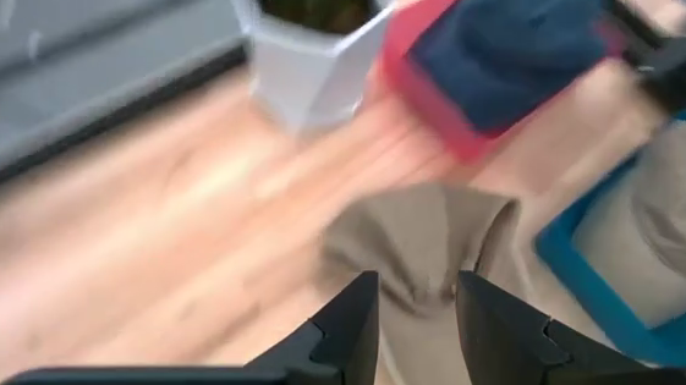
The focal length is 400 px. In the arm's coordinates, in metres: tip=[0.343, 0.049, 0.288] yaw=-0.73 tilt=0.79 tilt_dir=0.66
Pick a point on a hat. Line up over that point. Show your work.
Hat: pixel (422, 231)
Going straight down, the gripper lands at: (339, 368)
Offset right in the image ~ 0.074 m
Offset up in the image ~ 0.128 m
Image right, in the arm's axes = (cos(yaw), sin(yaw)) = (cos(-0.73), sin(-0.73)) = (0.745, -0.667)
Image up, in the arm's axes = (-sin(yaw), cos(yaw)) = (0.667, 0.745)
Move = offset right * image right + offset up * image up = 0.074 * (0.745, -0.667) + 0.128 * (0.667, 0.745) = (0.141, 0.046) m
New position = tip + move = (0.343, 0.049) + (0.141, 0.046) = (0.484, 0.095) m
Length of the move = sqrt(0.141**2 + 0.046**2) = 0.148 m
Already lined up (within 0.02 m)? 0.148 >= 0.02, so no
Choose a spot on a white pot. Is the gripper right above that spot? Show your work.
White pot: pixel (311, 65)
Going straight down, the gripper lands at: (339, 368)
Offset right in the image ~ -0.045 m
Offset up in the image ~ 0.240 m
Image right, in the arm's axes = (cos(yaw), sin(yaw)) = (cos(-0.73), sin(-0.73)) = (0.745, -0.667)
Image up, in the arm's axes = (-sin(yaw), cos(yaw)) = (0.667, 0.745)
Move = offset right * image right + offset up * image up = -0.045 * (0.745, -0.667) + 0.240 * (0.667, 0.745) = (0.127, 0.209) m
New position = tip + move = (0.343, 0.049) + (0.127, 0.209) = (0.470, 0.258) m
Length of the move = sqrt(0.127**2 + 0.209**2) = 0.245 m
Lined up (within 0.02 m)? 0.245 >= 0.02, so no
